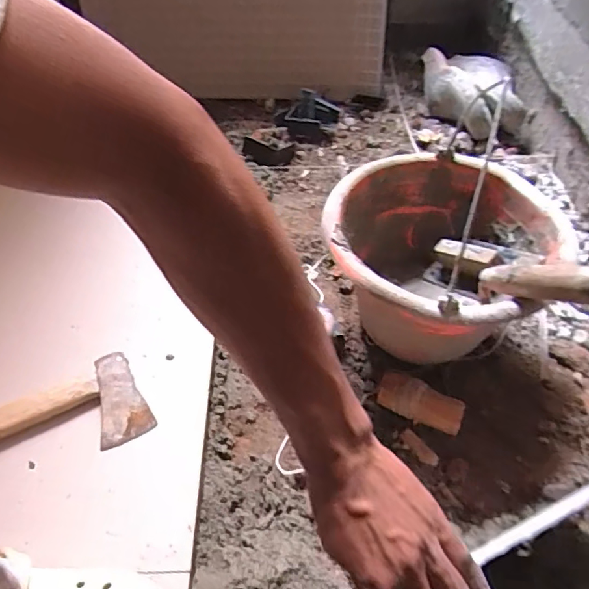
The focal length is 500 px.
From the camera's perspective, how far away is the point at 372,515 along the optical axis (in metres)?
0.325

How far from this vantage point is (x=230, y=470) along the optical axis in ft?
1.696

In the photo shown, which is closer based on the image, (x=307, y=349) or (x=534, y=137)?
(x=307, y=349)

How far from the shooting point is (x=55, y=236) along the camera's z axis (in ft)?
1.865

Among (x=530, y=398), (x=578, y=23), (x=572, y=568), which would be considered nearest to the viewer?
(x=572, y=568)

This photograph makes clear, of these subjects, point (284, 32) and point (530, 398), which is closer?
point (530, 398)

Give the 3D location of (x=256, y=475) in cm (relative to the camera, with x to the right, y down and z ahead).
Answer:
(-3.9, 18.7, 51.3)

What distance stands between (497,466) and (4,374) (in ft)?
1.808

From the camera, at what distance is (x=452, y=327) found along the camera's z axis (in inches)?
19.26

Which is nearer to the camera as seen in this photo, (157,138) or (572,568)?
(157,138)

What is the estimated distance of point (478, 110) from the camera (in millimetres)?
840

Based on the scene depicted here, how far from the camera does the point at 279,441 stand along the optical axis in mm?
543

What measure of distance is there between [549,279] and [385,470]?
20.4 centimetres

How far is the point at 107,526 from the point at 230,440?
0.465 ft

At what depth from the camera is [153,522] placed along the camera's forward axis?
0.454m

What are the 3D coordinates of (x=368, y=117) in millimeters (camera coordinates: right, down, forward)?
(143, -340, 951)

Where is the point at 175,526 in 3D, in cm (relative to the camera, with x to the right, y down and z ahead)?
(-10.9, 21.1, 45.1)

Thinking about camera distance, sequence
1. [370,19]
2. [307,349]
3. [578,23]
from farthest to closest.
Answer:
[370,19], [578,23], [307,349]

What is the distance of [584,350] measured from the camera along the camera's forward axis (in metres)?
0.601

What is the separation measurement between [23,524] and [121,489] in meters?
0.090

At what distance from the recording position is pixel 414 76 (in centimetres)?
100.8

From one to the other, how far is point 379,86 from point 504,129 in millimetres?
311

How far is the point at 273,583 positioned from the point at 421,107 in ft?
2.735
